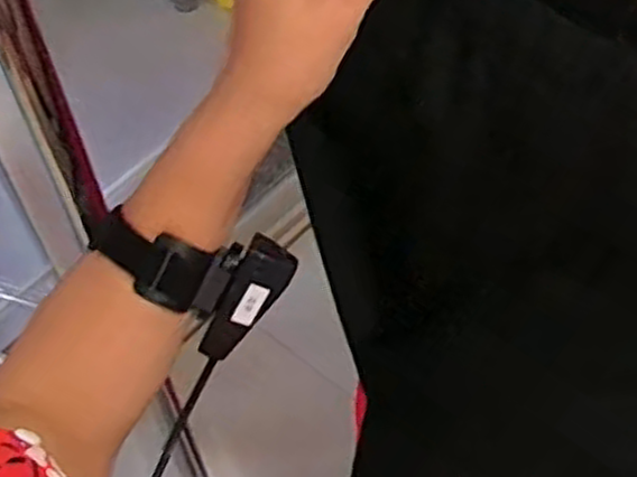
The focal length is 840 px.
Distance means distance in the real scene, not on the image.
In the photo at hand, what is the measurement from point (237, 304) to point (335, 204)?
8.6cm

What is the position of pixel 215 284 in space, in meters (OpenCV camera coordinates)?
(-0.055, 0.025, 0.443)

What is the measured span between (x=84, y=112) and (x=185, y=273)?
1.272 meters

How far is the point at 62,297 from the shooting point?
43.4cm

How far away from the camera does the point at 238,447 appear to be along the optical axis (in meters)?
1.309

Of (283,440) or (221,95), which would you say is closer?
(221,95)

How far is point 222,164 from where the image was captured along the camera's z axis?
1.331 feet

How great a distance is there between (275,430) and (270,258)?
91.2cm

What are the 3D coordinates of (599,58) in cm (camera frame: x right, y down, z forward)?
(12.9, -8.3, 39.0)

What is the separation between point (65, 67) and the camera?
1557 mm

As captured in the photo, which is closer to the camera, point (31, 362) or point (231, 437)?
point (31, 362)

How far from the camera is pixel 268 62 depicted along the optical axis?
38.9 centimetres

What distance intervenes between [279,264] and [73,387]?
129 mm

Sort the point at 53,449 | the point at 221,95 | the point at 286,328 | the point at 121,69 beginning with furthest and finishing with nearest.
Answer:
the point at 121,69
the point at 286,328
the point at 53,449
the point at 221,95

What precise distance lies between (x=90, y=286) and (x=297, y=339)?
2.920 ft

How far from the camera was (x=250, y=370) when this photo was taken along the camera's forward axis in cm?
130.4

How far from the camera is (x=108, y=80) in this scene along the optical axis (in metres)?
1.613

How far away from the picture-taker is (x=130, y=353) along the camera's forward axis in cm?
44.9

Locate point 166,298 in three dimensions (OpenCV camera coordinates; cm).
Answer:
(-7.8, 3.1, 42.8)

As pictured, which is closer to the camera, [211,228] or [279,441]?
[211,228]

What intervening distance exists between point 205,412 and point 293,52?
0.991 metres

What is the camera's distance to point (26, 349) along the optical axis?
434 millimetres

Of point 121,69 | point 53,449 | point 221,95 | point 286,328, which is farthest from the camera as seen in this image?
point 121,69
